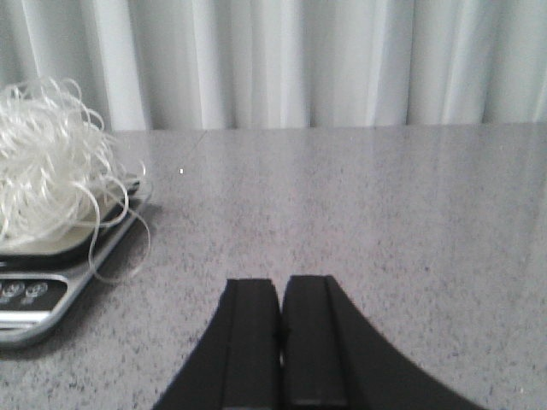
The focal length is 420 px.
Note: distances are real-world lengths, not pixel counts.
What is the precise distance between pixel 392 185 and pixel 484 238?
4.90 inches

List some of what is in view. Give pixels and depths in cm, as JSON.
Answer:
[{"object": "scale", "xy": [43, 295], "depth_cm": 25.3}, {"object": "vermicelli", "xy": [51, 179], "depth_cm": 30.0}]

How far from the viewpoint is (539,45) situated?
0.64 meters

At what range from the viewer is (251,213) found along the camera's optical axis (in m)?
0.40

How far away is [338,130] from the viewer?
66.7 cm

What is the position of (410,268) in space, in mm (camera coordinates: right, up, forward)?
(100, -53, 303)

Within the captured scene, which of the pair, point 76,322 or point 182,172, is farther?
point 182,172

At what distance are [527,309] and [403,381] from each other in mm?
238

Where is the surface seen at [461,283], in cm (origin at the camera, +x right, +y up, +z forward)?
(12.8, -5.9, 28.6)

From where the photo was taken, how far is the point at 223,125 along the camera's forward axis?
70.6 centimetres

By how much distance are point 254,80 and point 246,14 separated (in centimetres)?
10.1

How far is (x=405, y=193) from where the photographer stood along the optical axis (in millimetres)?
428

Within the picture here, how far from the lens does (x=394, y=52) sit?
2.135 ft

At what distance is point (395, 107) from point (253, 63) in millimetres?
241

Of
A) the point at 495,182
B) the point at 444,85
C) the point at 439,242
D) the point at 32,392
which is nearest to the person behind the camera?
the point at 32,392

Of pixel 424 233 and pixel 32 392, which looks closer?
pixel 32 392

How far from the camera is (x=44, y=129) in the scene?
0.31m

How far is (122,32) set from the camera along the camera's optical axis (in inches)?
25.46
